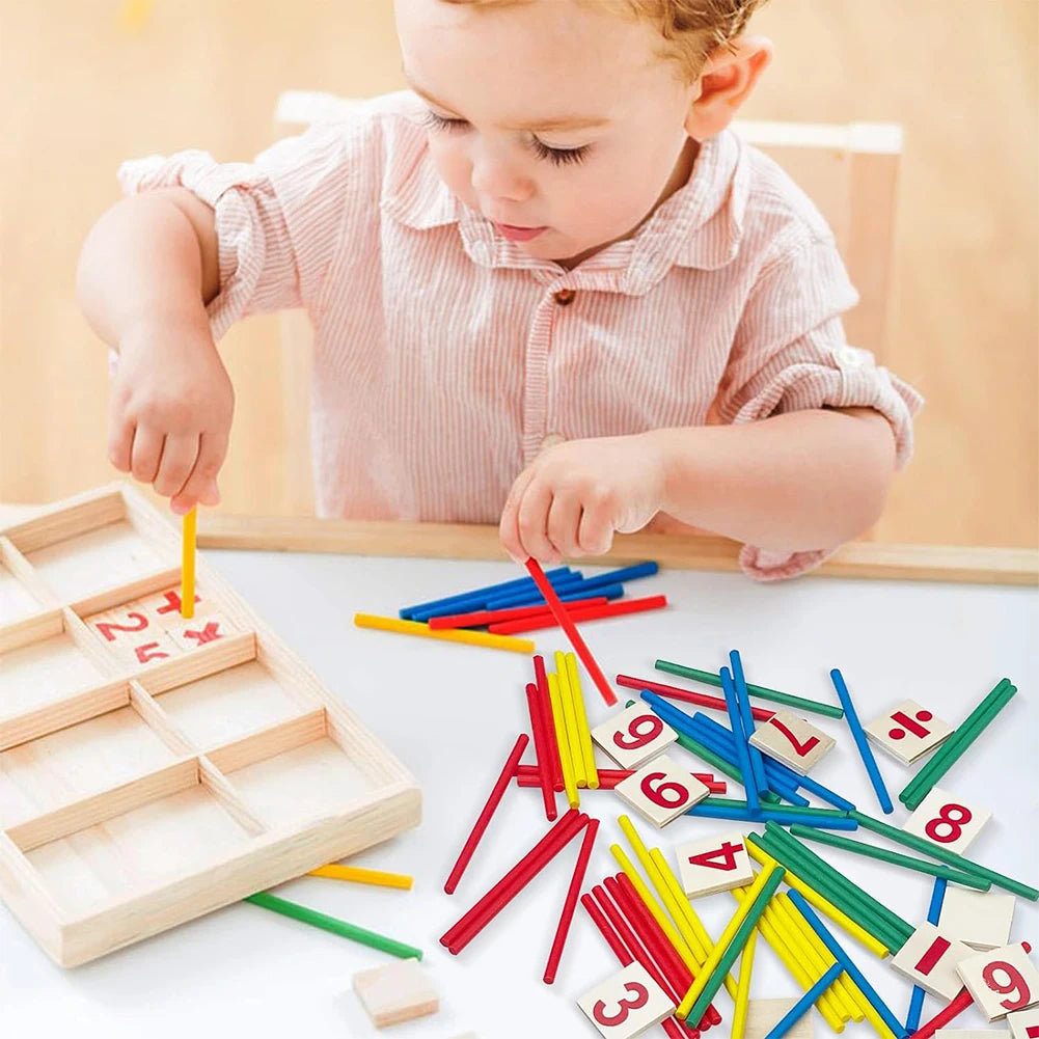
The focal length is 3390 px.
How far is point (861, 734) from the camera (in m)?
1.369
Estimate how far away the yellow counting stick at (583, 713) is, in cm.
136.6
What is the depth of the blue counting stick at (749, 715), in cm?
137.3
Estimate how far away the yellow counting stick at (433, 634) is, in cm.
141.1
